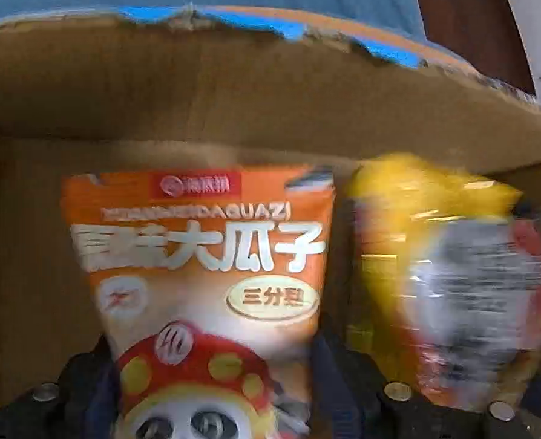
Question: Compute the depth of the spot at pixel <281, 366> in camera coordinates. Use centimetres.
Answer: Depth: 9.9 centimetres.

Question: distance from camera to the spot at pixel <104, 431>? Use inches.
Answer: It's about 3.0 inches away.

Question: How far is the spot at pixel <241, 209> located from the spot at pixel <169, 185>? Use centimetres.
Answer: That's roughly 1.8 centimetres.

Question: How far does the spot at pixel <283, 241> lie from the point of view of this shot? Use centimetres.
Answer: 9.3 centimetres, roughly.

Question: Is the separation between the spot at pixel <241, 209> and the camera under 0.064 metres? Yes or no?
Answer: no

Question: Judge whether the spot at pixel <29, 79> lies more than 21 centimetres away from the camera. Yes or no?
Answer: no

